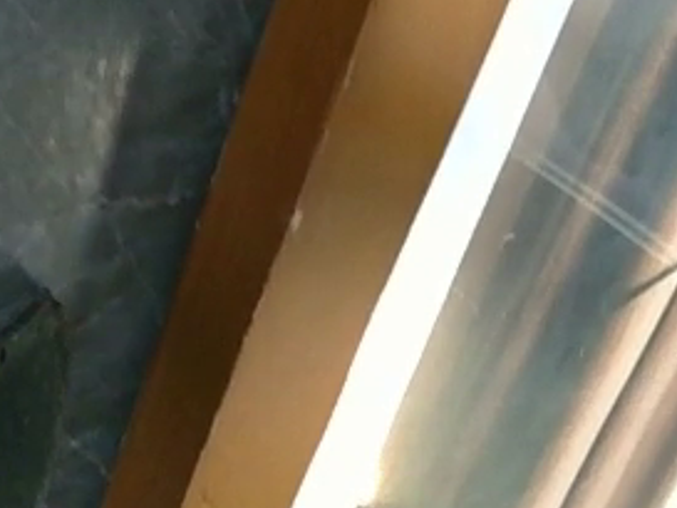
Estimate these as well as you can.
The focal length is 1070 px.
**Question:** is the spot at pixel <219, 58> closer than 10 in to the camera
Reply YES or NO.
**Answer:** YES

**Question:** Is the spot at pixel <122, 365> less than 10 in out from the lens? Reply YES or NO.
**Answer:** YES

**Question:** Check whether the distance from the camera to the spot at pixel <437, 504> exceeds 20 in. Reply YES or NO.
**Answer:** NO

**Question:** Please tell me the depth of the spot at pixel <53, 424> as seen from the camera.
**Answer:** 5.8 in

